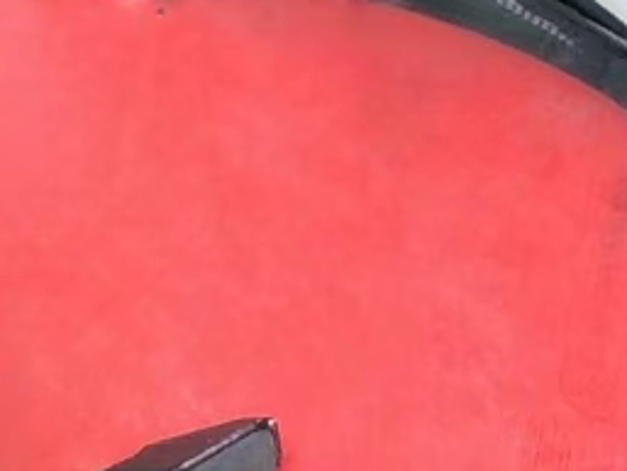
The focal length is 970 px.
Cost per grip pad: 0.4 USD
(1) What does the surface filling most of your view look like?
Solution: It is a mostly plain, red surface with a curved dark border at the upper right.
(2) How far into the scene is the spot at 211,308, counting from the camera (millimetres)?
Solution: 125
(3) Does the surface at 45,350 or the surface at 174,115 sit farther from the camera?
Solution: surface at 174,115
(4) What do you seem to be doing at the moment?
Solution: My gripper seems to be held very close to a red object, though the exact task isn't clear from this view.
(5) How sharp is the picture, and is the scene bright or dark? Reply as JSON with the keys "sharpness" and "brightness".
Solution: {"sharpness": "soft", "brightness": "bright"}
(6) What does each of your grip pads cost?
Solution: Each grip pad costs 0.4 USD.
